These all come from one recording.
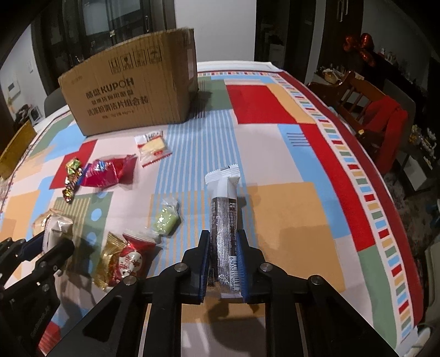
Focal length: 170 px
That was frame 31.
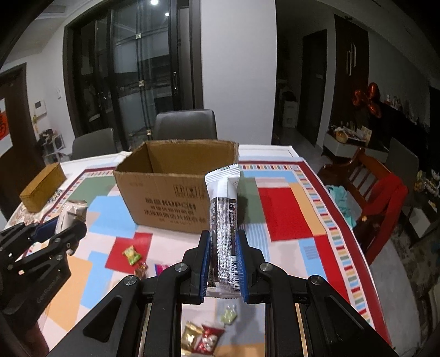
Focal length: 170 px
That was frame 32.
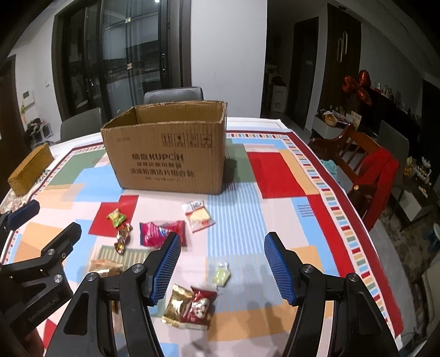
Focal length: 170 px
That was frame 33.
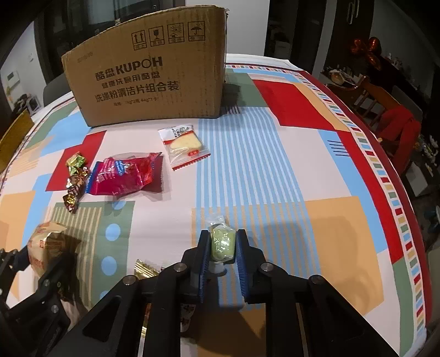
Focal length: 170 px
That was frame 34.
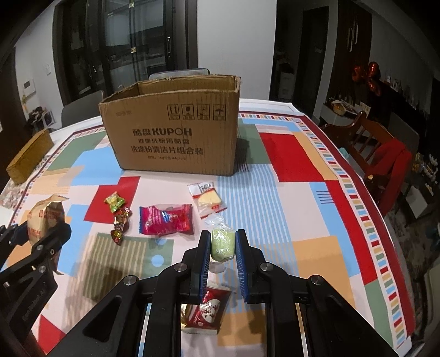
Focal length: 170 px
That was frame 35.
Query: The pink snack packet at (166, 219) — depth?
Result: ~8 inches
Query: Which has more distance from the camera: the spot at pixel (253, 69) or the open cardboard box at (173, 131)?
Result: the spot at pixel (253, 69)
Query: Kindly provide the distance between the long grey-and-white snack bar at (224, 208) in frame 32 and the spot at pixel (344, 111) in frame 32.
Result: ~106 inches
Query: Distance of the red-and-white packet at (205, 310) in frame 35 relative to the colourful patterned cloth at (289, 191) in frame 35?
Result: ~9 inches
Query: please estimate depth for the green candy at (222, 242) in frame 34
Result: ~5 inches
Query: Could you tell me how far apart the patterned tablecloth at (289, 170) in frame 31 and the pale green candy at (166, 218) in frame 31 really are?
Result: ~6 inches
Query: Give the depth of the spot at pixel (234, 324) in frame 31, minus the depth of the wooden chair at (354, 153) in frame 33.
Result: -19 inches
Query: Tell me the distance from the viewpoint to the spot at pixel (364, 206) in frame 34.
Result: ~6 inches
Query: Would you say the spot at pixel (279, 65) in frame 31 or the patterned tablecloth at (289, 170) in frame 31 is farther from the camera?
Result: the spot at pixel (279, 65) in frame 31
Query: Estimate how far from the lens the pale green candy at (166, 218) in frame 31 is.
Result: ~6 inches
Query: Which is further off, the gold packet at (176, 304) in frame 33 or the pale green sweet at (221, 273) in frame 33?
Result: the pale green sweet
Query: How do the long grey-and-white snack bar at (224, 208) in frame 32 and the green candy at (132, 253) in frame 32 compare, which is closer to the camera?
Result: the long grey-and-white snack bar
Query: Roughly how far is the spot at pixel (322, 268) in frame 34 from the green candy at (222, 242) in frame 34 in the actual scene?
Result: ~3 inches
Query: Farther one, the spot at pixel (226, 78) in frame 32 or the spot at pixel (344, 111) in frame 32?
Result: the spot at pixel (344, 111) in frame 32
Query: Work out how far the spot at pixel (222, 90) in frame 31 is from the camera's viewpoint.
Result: ~13 inches
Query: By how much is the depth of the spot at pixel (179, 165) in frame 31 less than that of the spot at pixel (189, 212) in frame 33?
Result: 4 inches
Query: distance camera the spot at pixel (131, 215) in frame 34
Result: ~5 inches
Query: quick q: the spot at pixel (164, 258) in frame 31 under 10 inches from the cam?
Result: yes
